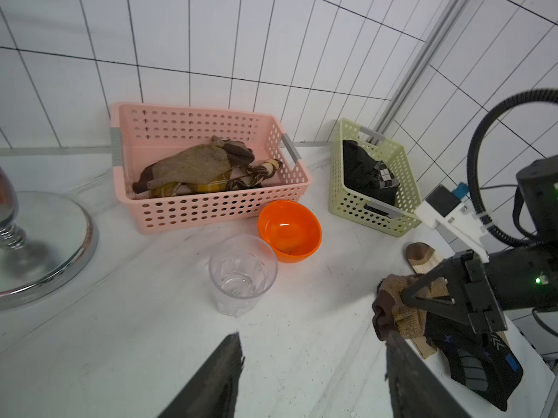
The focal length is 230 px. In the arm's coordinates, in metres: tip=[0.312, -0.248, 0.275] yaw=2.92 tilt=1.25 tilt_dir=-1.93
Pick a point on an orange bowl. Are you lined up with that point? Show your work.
Orange bowl: pixel (290, 228)
Going straight down, the gripper lands at: (223, 408)
Gap right in the image ≈ 0.063 m
Gap up in the image ≈ 0.246 m
Image right, in the arm's axes = (cos(yaw), sin(yaw)) = (cos(2.92), sin(2.92)) = (-0.976, 0.220)
Image up, in the arm's axes = (-sin(yaw), cos(yaw)) = (-0.220, -0.976)
Move = gap right × image right + gap up × image up = 0.063 × (-0.976, 0.220) + 0.246 × (-0.220, -0.976) = (-0.116, -0.226) m
Goal = tip + move = (0.312, -0.248) + (-0.116, -0.226) = (0.196, -0.474) m
Distance to move = √((-0.116)² + (-0.226)²) = 0.254 m
Lined up (within 0.02 m)? 0.254 ≥ 0.02, so no
